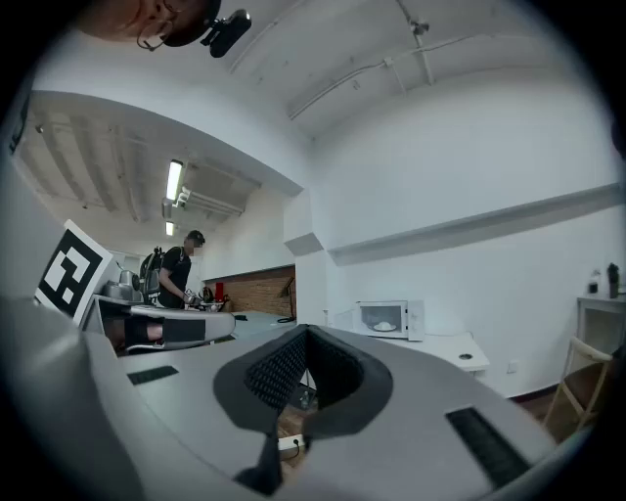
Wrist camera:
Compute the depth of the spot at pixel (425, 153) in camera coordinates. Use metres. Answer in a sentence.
The depth is 0.89 metres.
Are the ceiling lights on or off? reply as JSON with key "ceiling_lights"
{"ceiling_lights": "on"}
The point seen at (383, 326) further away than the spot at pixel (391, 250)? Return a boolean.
false
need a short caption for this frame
Fisheye view of a white-walled room
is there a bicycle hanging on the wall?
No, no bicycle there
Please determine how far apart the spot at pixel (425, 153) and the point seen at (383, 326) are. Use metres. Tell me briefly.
About 1.37 metres, straight-line.
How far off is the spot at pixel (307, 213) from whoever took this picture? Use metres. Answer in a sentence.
The depth is 1.38 metres.
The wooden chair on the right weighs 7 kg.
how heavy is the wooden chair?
The wooden chair weighs 7 kg.
